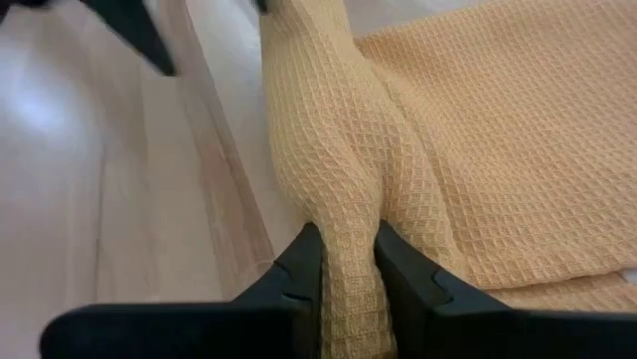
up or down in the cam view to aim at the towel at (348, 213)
Up
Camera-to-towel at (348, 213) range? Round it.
Approx. 9 cm
